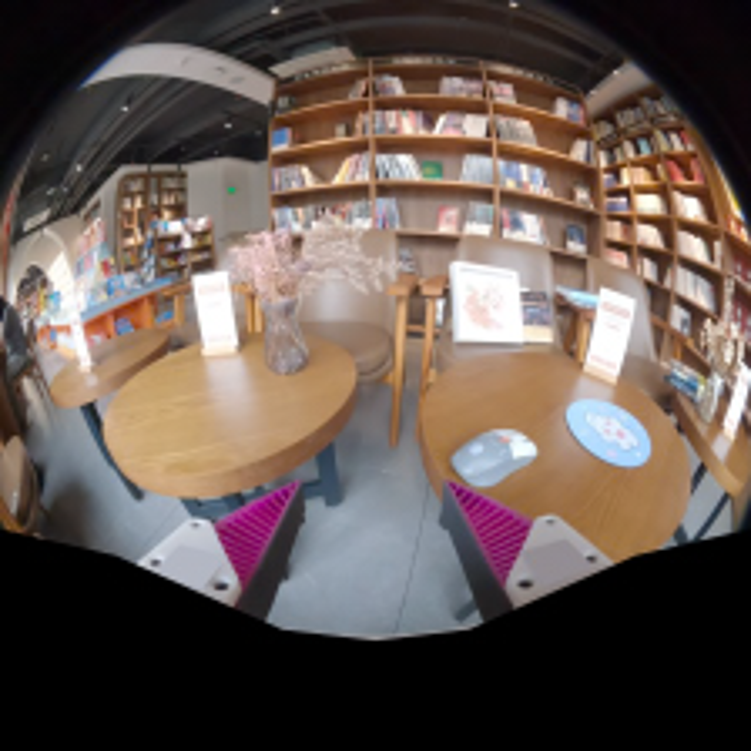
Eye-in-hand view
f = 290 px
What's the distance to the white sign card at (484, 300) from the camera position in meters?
It's about 0.996 m away.

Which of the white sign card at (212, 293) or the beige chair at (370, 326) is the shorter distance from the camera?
Going with the white sign card.

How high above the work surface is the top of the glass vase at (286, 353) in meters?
Its top is 0.133 m up.

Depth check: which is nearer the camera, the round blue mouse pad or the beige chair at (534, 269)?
The round blue mouse pad is nearer.

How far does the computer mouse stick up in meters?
It's 0.039 m tall.

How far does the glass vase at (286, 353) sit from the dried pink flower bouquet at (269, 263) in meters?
The distance is about 0.188 m.

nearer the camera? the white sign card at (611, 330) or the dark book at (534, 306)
The white sign card is nearer the lens.

